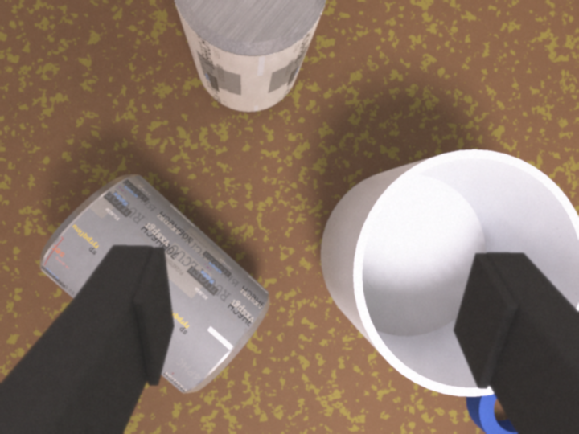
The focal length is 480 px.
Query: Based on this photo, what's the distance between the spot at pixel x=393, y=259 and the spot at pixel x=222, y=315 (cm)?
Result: 12.9
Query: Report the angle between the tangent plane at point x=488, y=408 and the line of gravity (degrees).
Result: 90
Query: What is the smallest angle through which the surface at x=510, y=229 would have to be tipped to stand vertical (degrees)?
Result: 0
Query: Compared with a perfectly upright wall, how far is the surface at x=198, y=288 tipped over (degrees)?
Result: 63
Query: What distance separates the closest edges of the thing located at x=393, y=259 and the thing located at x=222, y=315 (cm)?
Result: 3.8
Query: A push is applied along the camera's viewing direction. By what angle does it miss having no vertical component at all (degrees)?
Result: 84
